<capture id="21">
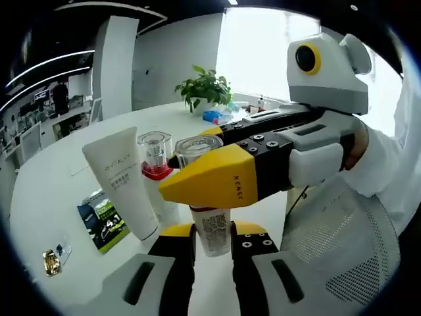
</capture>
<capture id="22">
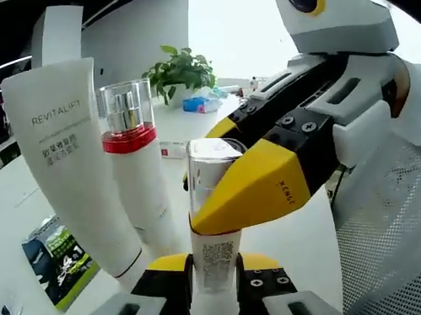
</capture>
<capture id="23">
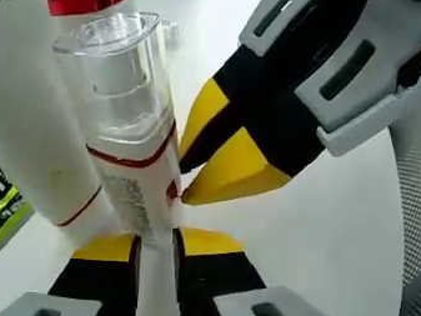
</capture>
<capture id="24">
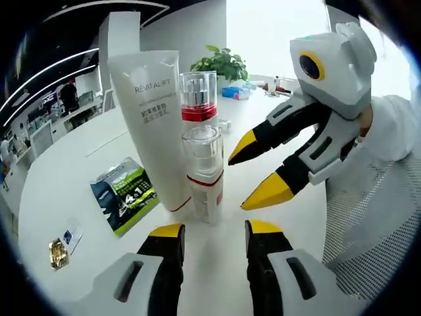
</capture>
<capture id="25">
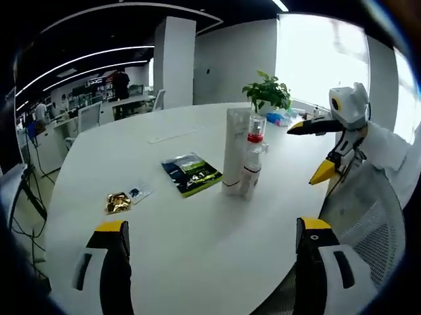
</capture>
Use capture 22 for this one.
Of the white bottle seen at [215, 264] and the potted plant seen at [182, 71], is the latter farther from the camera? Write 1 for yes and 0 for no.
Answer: 1
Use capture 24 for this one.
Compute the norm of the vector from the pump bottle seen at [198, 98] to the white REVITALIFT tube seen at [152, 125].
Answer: roughly 2.3 inches
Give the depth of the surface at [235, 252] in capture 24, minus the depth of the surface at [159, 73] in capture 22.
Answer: -27.6 inches
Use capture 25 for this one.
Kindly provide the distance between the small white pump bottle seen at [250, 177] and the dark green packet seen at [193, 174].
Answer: roughly 6.4 inches
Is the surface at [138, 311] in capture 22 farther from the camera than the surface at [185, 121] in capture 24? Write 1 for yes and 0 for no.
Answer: 0
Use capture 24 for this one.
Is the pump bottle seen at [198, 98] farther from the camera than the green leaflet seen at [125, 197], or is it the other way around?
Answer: the green leaflet
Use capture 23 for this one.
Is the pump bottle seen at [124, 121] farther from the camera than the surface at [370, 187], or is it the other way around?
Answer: the surface at [370, 187]
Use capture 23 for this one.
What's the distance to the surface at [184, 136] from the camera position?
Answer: roughly 5.0 inches
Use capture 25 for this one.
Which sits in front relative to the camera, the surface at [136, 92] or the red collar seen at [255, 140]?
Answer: the red collar seen at [255, 140]
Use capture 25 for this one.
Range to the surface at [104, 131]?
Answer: roughly 25.7 inches
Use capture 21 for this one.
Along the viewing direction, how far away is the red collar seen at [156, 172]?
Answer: roughly 6.3 inches
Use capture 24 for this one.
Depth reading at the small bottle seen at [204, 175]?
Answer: roughly 4.5 inches
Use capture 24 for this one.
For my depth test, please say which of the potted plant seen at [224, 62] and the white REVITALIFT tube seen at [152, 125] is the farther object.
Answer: the potted plant
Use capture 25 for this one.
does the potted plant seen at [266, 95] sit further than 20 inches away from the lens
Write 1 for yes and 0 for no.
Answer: 1
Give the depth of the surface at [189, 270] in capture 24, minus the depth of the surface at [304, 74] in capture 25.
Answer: -62.1 inches
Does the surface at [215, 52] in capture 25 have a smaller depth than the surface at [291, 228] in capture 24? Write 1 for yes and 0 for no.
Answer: 0
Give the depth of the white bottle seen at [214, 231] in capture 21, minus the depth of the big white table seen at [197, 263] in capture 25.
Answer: -2.9 inches
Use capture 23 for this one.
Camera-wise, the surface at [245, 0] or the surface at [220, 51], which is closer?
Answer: the surface at [220, 51]
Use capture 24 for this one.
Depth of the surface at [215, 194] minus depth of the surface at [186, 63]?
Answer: roughly -88.5 inches
